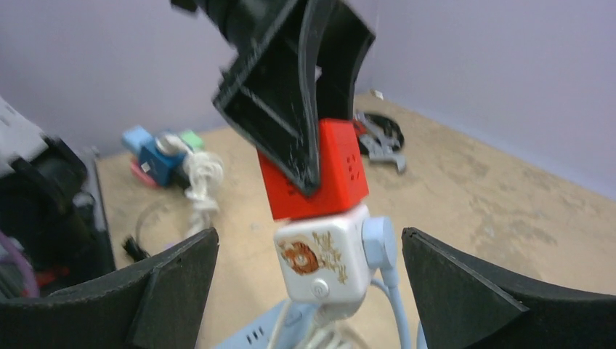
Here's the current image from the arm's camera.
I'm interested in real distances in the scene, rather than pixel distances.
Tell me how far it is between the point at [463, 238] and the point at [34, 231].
about 52.4cm

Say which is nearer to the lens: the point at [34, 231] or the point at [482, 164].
the point at [34, 231]

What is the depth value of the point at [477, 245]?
about 43.3cm

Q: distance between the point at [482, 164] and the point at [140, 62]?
about 67.9cm

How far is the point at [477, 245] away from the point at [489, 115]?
about 37.8cm

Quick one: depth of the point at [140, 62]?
about 58.9cm

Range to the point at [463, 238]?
about 44.4cm

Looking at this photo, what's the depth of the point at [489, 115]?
about 68.7cm

